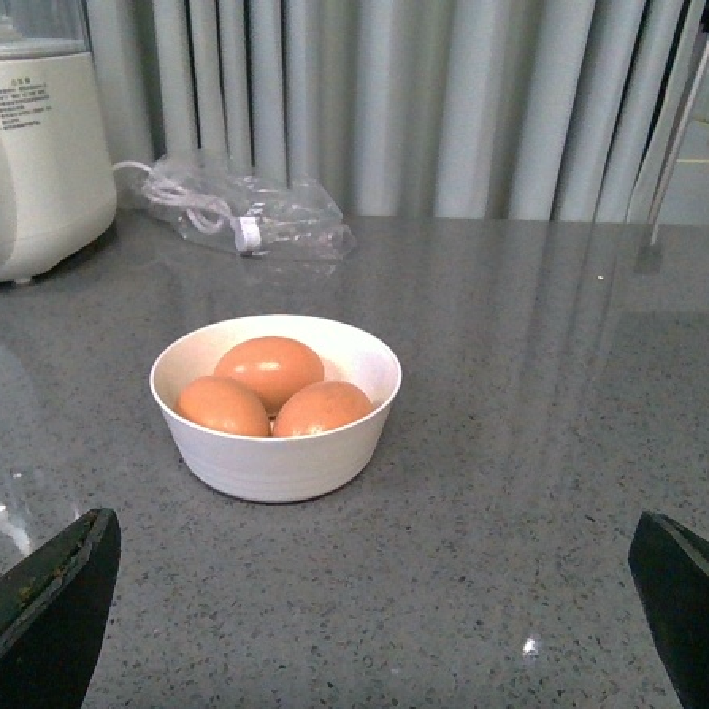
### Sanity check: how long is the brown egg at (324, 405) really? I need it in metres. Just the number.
0.043

